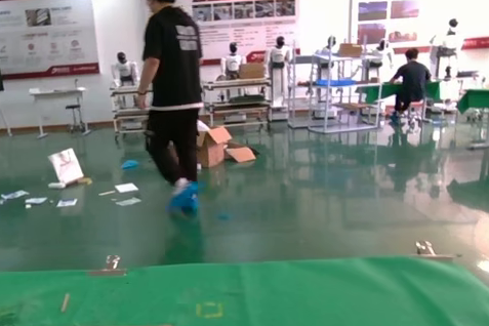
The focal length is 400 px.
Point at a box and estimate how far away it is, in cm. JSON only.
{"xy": [249, 71], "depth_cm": 705.0}
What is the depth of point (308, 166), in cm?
452.9
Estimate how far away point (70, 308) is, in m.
0.645
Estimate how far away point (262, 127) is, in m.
7.004
